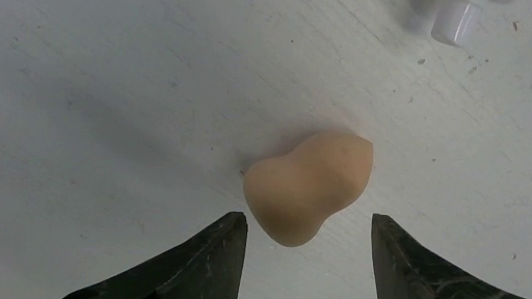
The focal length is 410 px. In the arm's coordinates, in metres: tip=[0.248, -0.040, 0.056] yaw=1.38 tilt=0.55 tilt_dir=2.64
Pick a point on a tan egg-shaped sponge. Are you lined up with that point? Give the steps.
Tan egg-shaped sponge: pixel (293, 190)
Going straight down, the gripper lands at: (303, 212)
Error right in the picture ≈ -0.004 m
Error up in the picture ≈ 0.009 m
Picture right, in the arm's axes = (cos(yaw), sin(yaw)) = (cos(1.38), sin(1.38)) = (0.190, 0.982)
Picture up, in the arm's axes = (-sin(yaw), cos(yaw)) = (-0.982, 0.190)
Move = error right × picture right + error up × picture up = -0.004 × (0.190, 0.982) + 0.009 × (-0.982, 0.190) = (-0.010, -0.002) m
Goal = tip + move = (0.248, -0.040) + (-0.010, -0.002) = (0.238, -0.042) m
Length of the move = √((-0.010)² + (-0.002)²) = 0.010 m
Lined up (within 0.02 m)? 0.010 < 0.02, so yes
